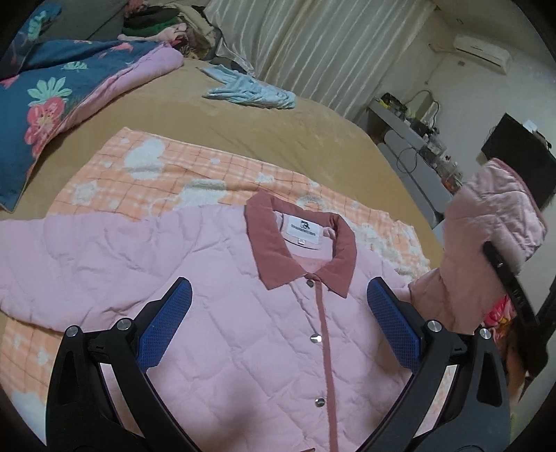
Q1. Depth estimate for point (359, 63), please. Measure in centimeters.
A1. 187.4

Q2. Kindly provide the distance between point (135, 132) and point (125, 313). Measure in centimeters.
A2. 43.8

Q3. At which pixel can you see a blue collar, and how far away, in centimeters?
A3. No blue collar in this image

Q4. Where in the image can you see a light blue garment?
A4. (250, 92)

